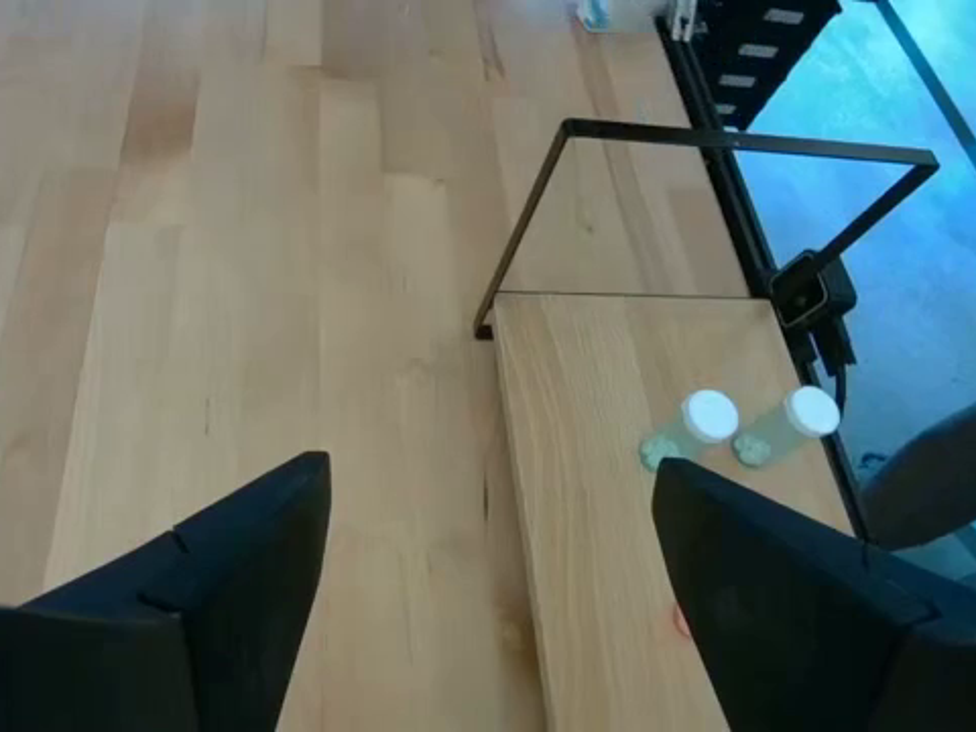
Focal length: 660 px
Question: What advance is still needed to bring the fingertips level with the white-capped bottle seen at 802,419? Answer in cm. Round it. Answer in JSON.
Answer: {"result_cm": 21}

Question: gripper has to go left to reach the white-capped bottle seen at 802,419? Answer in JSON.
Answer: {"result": false}

